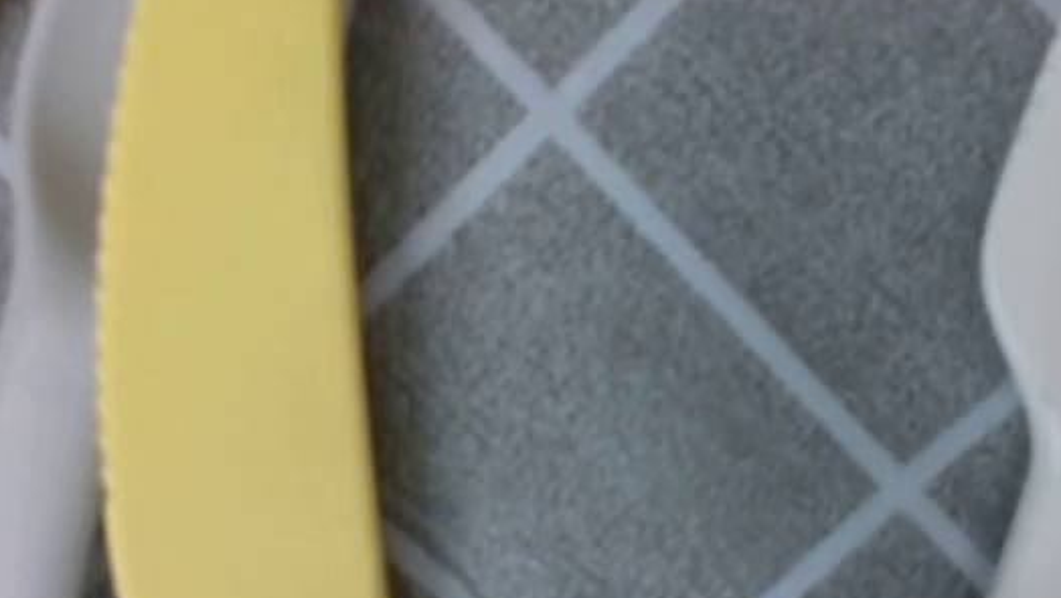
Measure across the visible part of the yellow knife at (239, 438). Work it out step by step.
Physical size ≈ 2.2 cm
Endpoints: (101, 451), (368, 426)
Apparent size = sqrt((368 - 101)^2 + (451 - 426)^2) = 268 px
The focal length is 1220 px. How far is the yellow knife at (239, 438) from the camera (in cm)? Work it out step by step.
Depth = focal length * physical size / apparent size = 1220 * 2.2 / 268 = 10.0 cm
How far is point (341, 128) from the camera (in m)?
0.10
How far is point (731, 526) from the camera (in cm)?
11.9
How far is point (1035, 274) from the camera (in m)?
0.11
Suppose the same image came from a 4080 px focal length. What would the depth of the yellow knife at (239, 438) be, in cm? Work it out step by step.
Depth = focal length * physical size / apparent size = 4080 * 2.2 / 268 = 33.5 cm
